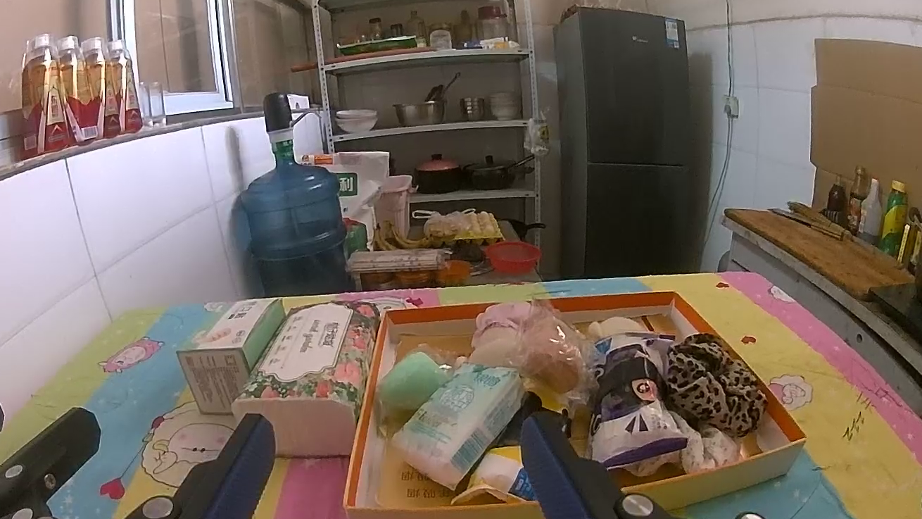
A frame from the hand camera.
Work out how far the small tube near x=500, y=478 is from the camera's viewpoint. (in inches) 8.5in
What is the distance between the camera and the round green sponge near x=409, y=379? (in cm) 29.7cm
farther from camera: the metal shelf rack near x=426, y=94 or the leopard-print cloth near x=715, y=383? The metal shelf rack
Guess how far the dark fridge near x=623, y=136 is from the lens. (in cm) 161.9cm
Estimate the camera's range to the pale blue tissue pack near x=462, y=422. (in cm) 23.7cm
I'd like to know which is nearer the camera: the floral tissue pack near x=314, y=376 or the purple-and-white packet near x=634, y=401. The purple-and-white packet
